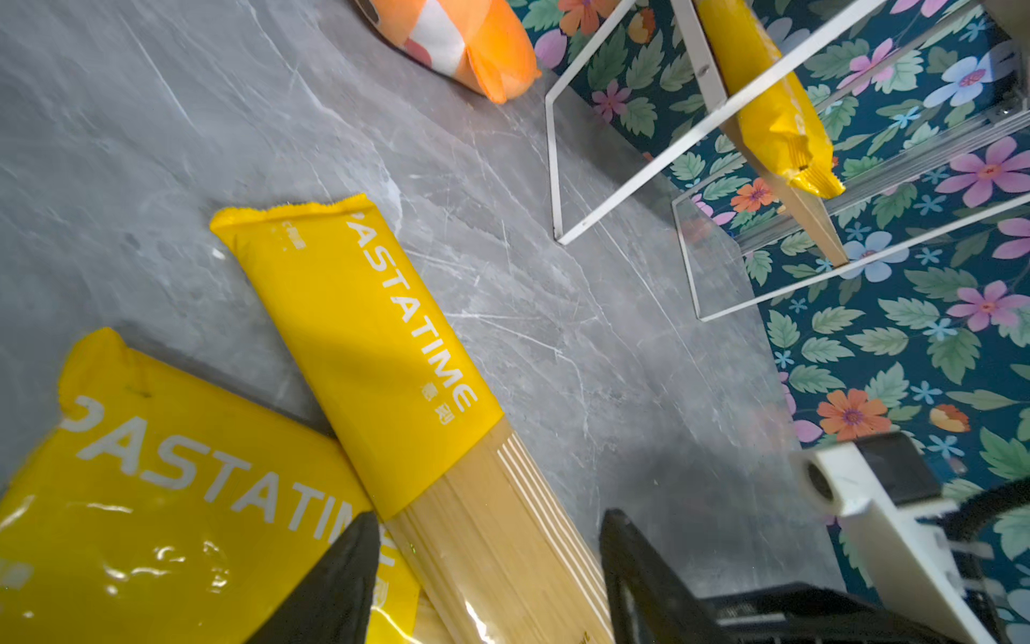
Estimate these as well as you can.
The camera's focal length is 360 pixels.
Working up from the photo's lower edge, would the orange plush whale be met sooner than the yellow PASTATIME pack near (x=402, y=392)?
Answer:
No.
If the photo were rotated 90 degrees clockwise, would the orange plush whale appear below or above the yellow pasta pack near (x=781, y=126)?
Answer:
Above.
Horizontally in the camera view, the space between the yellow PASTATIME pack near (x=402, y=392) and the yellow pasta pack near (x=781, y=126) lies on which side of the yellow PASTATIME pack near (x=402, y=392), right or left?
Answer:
Right.
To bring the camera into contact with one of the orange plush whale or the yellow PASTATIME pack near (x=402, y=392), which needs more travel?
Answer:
The orange plush whale.
